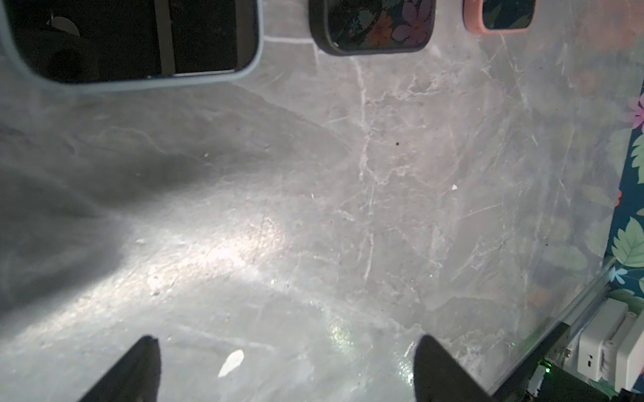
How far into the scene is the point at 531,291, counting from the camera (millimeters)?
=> 404 mm.
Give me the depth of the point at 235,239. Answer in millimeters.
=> 140 mm.
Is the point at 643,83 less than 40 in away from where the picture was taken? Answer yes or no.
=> Yes.
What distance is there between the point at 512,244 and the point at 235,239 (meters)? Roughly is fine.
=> 0.29 m.
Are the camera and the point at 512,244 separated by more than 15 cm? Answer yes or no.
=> Yes.
